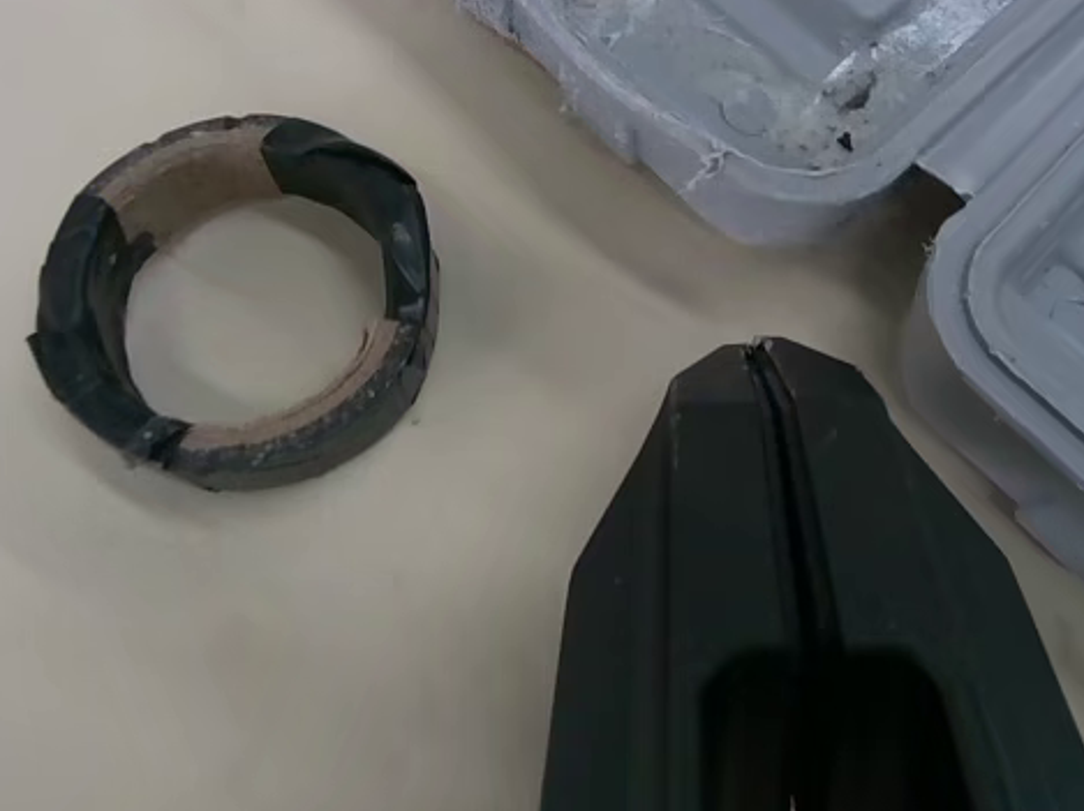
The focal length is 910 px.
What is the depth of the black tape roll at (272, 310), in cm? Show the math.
Actual size ≈ 4.6 cm
Endpoints: (61, 222), (427, 376)
Size in the image = sqrt((427 - 61)^2 + (376 - 222)^2) = 397 px
Distance from the camera = focal length * actual size / size in the image = 910 * 4.6 / 397 = 10.5 cm
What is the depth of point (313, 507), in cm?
10.2
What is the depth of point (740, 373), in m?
0.083
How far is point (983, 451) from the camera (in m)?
0.104
